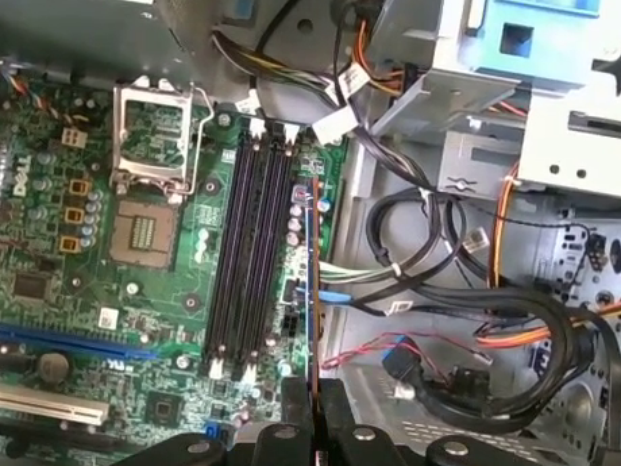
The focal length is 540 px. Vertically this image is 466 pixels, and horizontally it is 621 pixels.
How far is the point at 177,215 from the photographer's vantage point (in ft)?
1.100

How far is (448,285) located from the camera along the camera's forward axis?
1.173ft

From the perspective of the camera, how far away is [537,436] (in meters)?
0.294

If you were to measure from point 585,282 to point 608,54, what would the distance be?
6.55 inches

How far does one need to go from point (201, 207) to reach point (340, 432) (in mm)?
239

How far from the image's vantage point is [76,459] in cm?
33.8

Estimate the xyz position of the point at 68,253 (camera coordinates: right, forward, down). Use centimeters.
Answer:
(-15.6, 33.4, 1.3)

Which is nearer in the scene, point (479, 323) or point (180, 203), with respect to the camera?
point (180, 203)

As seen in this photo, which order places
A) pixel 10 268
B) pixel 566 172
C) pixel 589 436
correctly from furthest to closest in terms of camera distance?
pixel 10 268 → pixel 589 436 → pixel 566 172

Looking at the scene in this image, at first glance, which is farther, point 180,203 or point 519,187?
point 180,203

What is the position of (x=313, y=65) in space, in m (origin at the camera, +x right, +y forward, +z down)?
(0.002, 0.349, -0.110)

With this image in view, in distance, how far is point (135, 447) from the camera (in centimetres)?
34.0

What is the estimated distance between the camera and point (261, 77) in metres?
0.340

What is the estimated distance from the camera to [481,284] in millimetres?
352

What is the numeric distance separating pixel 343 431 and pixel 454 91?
152mm

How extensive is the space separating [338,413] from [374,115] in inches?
9.69

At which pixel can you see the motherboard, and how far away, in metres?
(45, 291), 0.333 metres

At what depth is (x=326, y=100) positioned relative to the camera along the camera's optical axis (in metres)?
0.338
